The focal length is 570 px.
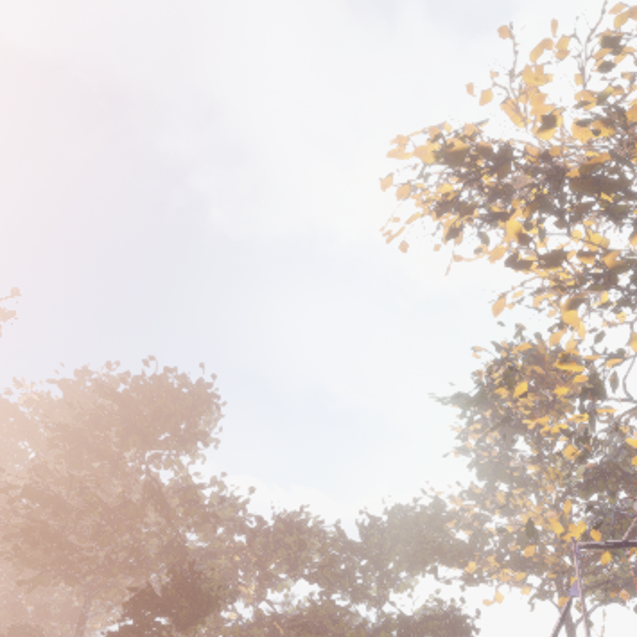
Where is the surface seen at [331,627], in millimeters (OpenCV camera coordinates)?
(1311, 23089, 44127)

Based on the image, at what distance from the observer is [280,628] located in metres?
48.2

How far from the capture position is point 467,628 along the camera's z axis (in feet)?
143

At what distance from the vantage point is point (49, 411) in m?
64.4

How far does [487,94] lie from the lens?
20.7 m

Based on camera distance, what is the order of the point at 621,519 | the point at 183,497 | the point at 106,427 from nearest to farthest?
the point at 621,519, the point at 183,497, the point at 106,427

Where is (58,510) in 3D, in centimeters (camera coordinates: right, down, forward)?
(-1688, 1264, 4086)

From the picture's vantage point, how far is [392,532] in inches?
1924

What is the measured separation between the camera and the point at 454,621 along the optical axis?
44.1 metres

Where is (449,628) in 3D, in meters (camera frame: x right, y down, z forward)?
(10.51, 24.05, 44.61)

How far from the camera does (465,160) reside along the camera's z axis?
2346 cm

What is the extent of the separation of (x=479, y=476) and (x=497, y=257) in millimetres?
19701

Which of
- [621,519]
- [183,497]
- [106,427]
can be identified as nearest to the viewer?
[621,519]

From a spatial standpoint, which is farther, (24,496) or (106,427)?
(106,427)

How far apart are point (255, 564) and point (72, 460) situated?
18.4 m

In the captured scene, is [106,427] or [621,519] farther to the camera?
[106,427]

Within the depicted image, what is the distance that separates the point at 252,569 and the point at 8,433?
30.1m

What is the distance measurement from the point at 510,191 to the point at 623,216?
15.3 feet

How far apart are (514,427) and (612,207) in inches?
1235

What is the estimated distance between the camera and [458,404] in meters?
48.6

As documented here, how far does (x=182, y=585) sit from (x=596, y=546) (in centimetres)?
2508

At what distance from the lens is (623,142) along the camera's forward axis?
20521mm

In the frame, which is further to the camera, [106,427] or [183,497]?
[106,427]
